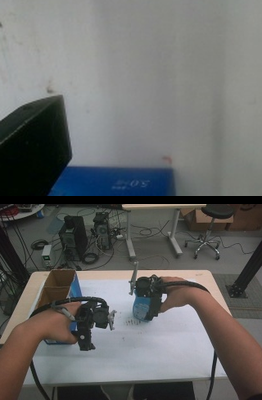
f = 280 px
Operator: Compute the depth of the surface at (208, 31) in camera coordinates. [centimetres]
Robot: 23.3
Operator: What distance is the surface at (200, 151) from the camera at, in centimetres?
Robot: 26.9
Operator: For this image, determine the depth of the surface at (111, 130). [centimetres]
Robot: 28.9
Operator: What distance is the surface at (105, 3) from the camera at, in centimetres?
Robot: 25.1
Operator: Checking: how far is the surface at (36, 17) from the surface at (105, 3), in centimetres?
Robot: 6.9
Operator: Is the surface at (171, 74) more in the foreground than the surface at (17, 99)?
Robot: Yes.
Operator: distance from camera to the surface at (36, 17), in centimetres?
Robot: 27.4
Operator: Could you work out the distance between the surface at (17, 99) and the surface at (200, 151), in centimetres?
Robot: 19.5
